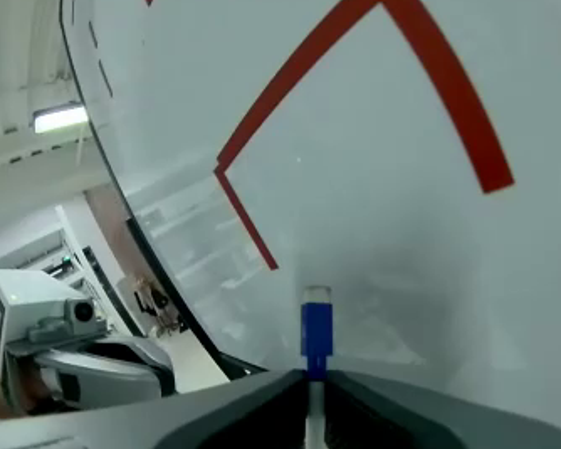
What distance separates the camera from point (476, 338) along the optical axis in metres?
0.084

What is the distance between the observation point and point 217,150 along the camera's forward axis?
16.3cm

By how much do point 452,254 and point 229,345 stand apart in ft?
1.262

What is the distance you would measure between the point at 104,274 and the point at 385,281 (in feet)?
19.575

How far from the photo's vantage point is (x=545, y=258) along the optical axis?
55mm

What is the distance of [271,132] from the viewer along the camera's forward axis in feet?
0.403

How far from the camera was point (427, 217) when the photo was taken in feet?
0.273

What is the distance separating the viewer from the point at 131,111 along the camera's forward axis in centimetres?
25.3

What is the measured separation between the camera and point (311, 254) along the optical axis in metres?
0.141

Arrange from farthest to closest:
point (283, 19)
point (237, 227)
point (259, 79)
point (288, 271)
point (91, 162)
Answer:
point (91, 162), point (237, 227), point (288, 271), point (259, 79), point (283, 19)

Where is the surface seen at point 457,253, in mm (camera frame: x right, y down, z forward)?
(65, 10, 79)

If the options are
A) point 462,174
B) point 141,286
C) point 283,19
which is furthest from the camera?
point 141,286

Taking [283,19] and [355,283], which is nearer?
[283,19]

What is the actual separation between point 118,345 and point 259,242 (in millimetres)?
155

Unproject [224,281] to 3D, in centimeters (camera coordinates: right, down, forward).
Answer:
(-6.0, 5.9, 26.0)

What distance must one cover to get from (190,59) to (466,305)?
20.0cm

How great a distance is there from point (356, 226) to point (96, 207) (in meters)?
6.220

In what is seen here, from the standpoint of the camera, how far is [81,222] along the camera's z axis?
15.688ft

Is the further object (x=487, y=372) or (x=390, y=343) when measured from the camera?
(x=390, y=343)

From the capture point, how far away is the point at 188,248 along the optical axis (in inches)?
11.60

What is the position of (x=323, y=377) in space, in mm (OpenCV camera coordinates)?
(19, 71, 105)

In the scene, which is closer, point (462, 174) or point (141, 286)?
point (462, 174)

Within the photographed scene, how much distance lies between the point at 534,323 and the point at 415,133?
8.5 centimetres
